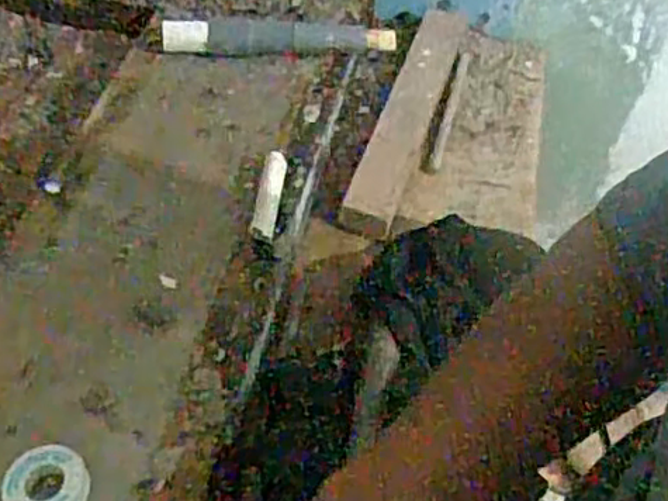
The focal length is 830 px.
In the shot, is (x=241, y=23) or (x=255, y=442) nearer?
(x=255, y=442)

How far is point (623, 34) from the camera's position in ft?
3.406

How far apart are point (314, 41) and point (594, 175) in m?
0.502

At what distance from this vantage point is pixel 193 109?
83.3 centimetres

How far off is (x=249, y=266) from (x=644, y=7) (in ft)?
2.098

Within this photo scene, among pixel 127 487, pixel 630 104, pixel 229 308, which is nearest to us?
pixel 127 487

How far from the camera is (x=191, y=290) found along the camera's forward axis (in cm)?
70.0

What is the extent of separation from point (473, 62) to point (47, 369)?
62.3 cm

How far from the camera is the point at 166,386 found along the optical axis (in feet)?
2.067

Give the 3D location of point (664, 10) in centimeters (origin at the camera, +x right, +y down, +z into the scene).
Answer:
(41.7, -30.3, 101.5)

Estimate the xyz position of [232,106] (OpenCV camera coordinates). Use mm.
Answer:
(-102, -147, 848)

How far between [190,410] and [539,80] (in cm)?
60.8

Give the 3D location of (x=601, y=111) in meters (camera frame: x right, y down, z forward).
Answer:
(0.367, -0.191, 1.117)

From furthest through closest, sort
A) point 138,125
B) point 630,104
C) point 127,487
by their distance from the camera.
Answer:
point 630,104 > point 138,125 > point 127,487

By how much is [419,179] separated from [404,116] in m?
0.085

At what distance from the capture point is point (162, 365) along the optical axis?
2.095ft

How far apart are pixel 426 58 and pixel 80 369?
1.795 feet

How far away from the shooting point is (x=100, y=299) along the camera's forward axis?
0.701 metres

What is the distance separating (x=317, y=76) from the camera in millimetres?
898

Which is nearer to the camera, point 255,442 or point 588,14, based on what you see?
point 255,442

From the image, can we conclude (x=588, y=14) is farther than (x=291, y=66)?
Yes

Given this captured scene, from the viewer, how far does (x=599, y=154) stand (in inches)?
45.67

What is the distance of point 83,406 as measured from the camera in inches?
24.61
